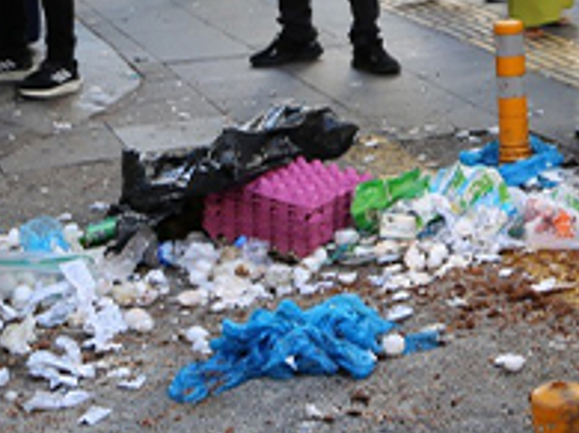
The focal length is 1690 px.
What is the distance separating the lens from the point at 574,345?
469 cm

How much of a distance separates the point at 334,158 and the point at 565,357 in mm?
1985

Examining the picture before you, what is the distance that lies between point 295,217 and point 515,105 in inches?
48.9

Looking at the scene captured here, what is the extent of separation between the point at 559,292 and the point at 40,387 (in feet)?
5.08

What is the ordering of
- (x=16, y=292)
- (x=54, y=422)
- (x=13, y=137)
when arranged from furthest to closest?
(x=13, y=137) > (x=16, y=292) > (x=54, y=422)

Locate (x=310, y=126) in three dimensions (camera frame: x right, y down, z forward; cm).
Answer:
(8, -33, 624)

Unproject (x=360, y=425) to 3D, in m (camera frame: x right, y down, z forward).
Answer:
(0.18, 0.53, 4.31)

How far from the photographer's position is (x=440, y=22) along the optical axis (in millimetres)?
9667

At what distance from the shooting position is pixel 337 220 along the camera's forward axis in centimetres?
574

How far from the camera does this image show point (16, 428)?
452cm

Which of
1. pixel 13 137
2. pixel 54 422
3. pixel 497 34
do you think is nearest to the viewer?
pixel 54 422

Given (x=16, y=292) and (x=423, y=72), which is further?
(x=423, y=72)

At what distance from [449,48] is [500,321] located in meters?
4.15

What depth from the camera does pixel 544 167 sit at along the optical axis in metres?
6.31

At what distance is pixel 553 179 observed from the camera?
614cm

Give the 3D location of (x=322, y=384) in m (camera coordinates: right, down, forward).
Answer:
(0.09, 0.45, 4.60)

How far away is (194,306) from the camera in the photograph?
17.4 feet

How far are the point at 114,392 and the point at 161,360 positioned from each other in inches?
9.5

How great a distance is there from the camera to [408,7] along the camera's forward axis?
1018cm

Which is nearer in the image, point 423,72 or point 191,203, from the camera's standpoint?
point 191,203

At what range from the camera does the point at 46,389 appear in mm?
4759

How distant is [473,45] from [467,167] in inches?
117

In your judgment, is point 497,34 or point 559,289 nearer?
point 559,289
